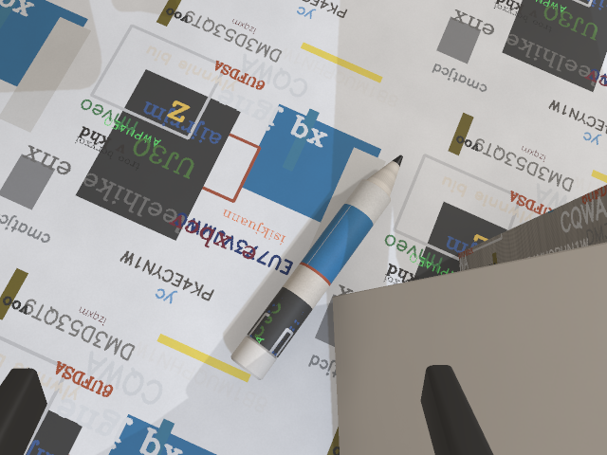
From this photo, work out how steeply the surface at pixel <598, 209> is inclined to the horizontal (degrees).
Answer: about 90°
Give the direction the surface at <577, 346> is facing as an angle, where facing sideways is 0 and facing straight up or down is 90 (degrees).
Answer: about 20°
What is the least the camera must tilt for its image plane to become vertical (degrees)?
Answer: about 77°
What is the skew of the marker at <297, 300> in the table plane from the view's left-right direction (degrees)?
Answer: about 54°
